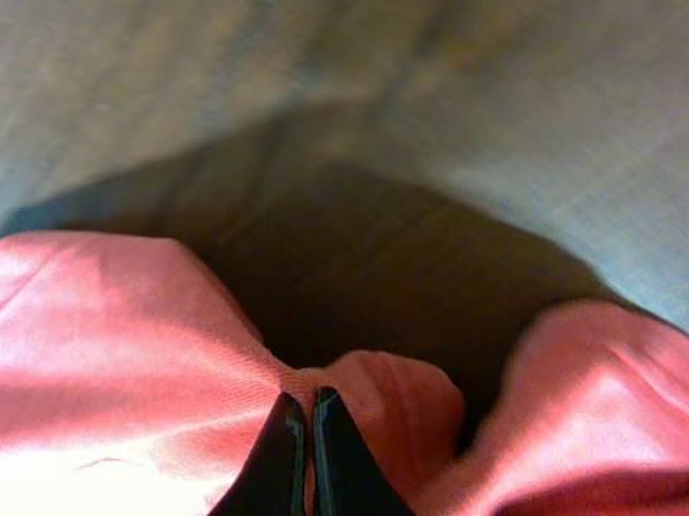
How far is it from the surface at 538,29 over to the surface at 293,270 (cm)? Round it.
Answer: Approximately 9 cm
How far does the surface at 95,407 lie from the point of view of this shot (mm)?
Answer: Approximately 164 mm
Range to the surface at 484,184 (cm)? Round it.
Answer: Approximately 13 cm
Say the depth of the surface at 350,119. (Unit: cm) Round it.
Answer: Approximately 13 cm
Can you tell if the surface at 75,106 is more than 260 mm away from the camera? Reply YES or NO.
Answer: NO
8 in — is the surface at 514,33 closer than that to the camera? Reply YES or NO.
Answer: YES
